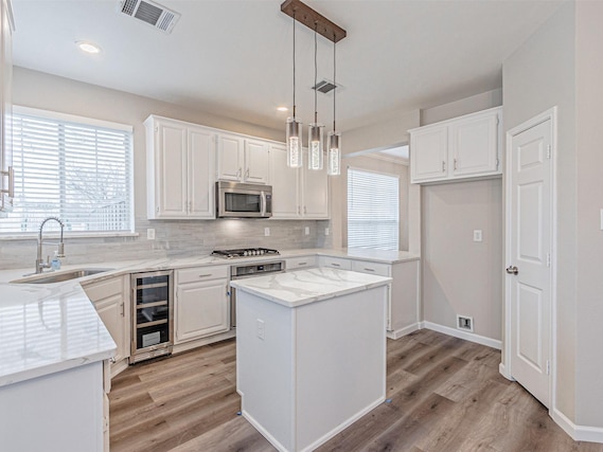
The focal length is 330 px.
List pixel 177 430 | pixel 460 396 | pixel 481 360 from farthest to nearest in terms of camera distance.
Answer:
1. pixel 481 360
2. pixel 460 396
3. pixel 177 430

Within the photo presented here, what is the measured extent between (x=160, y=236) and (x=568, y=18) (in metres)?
3.82

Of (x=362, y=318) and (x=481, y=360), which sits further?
(x=481, y=360)

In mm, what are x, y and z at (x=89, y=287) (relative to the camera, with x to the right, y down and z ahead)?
(-1589, 460, 2396)

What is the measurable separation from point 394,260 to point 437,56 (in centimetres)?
199

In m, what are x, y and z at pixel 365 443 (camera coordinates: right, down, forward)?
(0.38, 1.29, 1.95)

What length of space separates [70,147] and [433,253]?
13.2ft

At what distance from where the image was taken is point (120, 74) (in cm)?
293

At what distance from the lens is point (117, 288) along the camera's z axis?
8.96ft

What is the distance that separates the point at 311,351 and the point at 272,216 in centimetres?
258

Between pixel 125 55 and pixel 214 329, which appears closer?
pixel 125 55

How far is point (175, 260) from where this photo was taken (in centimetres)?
339

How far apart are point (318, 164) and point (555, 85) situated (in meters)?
1.65

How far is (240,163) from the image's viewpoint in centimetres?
389

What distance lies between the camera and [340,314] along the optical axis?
2039mm

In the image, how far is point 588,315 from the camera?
2013 mm

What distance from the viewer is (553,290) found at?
7.23 ft

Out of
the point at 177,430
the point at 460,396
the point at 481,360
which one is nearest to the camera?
the point at 177,430

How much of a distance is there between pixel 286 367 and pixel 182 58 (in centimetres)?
253

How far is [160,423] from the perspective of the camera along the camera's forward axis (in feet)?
6.84

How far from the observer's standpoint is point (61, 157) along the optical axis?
2.99m

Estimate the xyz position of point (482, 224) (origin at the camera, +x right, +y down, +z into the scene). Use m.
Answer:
(1.92, -0.01, 3.52)

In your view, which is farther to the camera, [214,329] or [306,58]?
[214,329]
